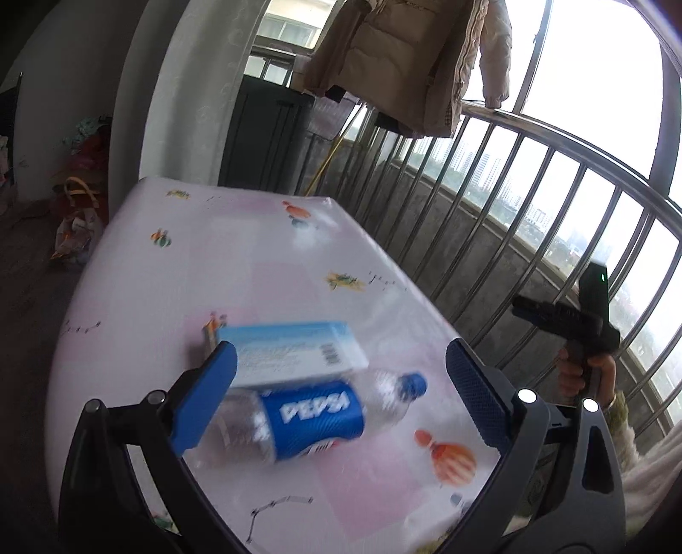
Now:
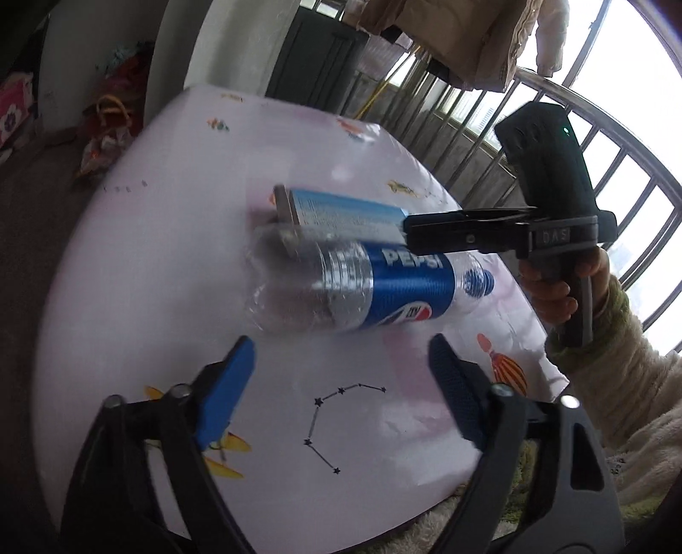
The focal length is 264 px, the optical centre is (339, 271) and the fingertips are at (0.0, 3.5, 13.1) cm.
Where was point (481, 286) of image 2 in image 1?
[412, 391]
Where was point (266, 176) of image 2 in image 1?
[204, 300]
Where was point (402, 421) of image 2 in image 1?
[329, 522]
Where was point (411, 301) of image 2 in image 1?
[318, 441]
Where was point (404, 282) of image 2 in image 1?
[307, 429]
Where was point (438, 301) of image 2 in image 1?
[348, 432]
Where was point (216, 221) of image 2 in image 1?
[157, 361]
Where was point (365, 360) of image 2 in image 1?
[293, 478]
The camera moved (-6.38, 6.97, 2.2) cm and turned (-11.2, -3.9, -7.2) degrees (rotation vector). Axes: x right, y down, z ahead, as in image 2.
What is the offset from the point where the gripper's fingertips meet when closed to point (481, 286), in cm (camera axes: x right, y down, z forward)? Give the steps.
Match in image 1: (412, 391)
Lens distortion: too large to triangulate
Depth ≈ 21.8 cm
Right of the camera ≈ 13.2 cm
Down from the camera ≈ 1.4 cm
Offset = (right, down, depth) - fingertips = (13.2, 1.4, 21.8) - (0.0, 3.5, 13.1) = (13.2, -2.1, 8.7) cm
Would closing now pinch that exact spot? no
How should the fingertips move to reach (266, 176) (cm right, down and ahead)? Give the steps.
Match in image 1: (204, 300)
Lens distortion: too large to triangulate
Depth ≈ 27.7 cm
Right of the camera ≈ -8.2 cm
Down from the camera ≈ -10.7 cm
Offset = (right, down, depth) - fingertips = (-8.2, -10.7, 27.7) - (0.0, 3.5, 13.1) = (-8.2, -14.2, 14.6) cm
Would closing now pinch that exact spot? no
